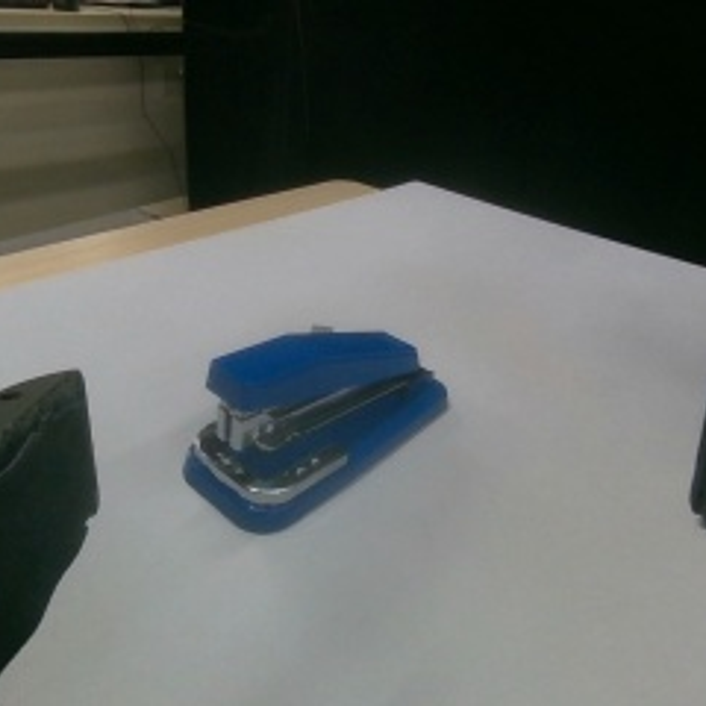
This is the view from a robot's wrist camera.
[request] Tell me how long the blue stapler is, end to end.
[1] 5.5 centimetres [2] 11.3 centimetres [3] 2.7 centimetres
[reply] 2
[request] Tell me how far into the scene the blue stapler sits, measured from the camera.
[1] 16.2 centimetres [2] 26.6 centimetres
[reply] 2
